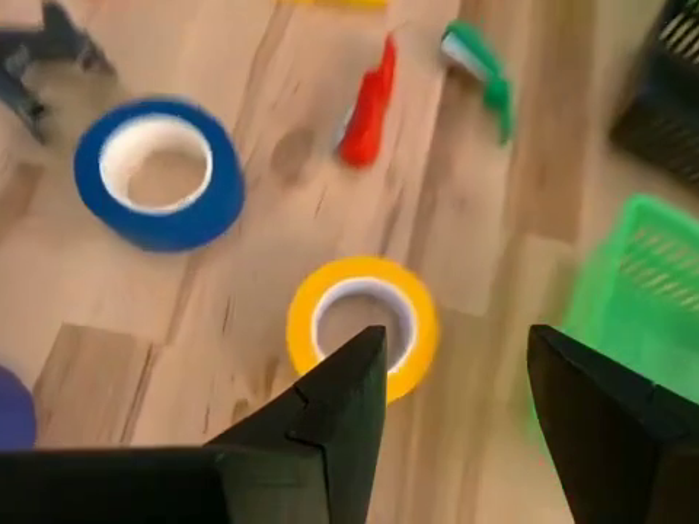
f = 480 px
Give your best guess for how wide the blue tape roll at (150, 124) is. I need it in cm. A rough figure will do. Don't use digits. Six centimetres.
Depth to the blue tape roll at (150, 124), please. I need it in cm. A rough figure will do. Don't use digits. Twenty centimetres.
